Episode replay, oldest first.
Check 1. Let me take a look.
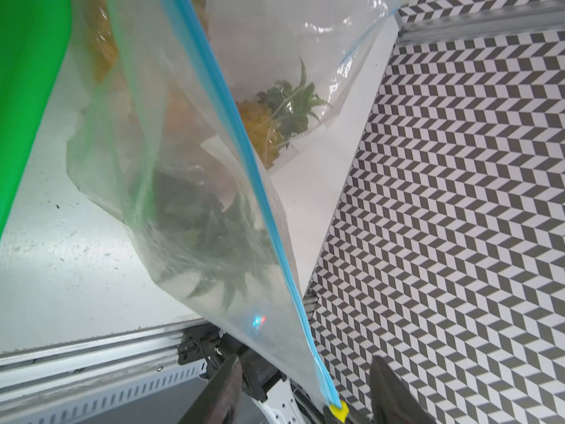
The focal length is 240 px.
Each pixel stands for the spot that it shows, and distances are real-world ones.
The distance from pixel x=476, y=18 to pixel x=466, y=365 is 68.7 centimetres.
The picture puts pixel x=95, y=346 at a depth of 33.8 centimetres.
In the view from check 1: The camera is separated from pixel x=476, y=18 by 50.4 centimetres.
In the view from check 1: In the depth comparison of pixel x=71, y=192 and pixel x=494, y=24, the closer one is pixel x=71, y=192.
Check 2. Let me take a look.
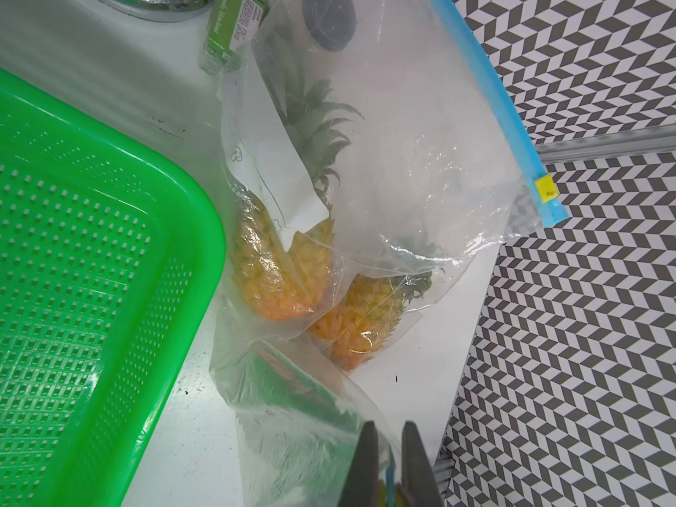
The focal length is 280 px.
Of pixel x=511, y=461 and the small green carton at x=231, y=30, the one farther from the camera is pixel x=511, y=461.
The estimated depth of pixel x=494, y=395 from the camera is 60.5 centimetres.
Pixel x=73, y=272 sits 27.7 centimetres from the camera.
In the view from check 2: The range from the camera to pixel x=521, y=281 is 61.1 centimetres.
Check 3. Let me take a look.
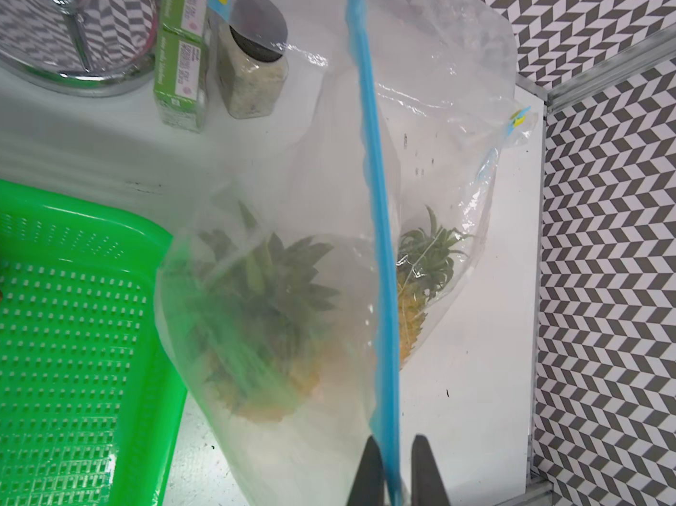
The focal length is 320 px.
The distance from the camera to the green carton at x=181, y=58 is 29.1 centimetres.
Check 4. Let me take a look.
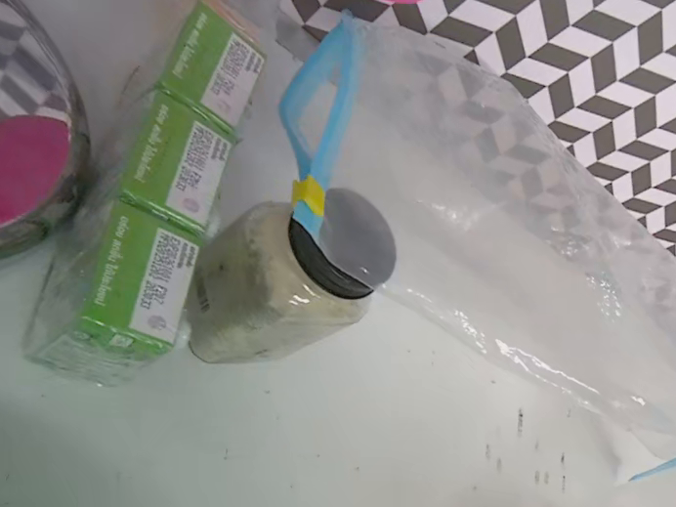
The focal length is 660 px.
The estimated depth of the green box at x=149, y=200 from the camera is 33.6 centimetres.
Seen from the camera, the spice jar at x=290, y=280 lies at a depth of 32.7 centimetres.
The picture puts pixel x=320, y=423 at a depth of 42.0 centimetres.
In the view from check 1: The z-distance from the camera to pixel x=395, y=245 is 59.9 centimetres.
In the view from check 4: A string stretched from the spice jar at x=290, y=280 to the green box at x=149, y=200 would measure 6.0 centimetres.
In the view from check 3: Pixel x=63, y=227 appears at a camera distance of 27.0 centimetres.
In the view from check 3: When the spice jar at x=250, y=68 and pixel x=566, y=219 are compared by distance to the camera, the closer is the spice jar at x=250, y=68.
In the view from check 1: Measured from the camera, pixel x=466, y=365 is 47.0 centimetres away.
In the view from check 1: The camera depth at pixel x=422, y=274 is 54.8 centimetres.
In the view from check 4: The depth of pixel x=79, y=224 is 36.7 centimetres.
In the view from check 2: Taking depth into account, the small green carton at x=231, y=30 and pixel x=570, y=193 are 66.8 centimetres apart.
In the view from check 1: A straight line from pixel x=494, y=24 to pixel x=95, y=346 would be 90.4 centimetres long.
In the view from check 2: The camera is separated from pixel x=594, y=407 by 44.9 centimetres.
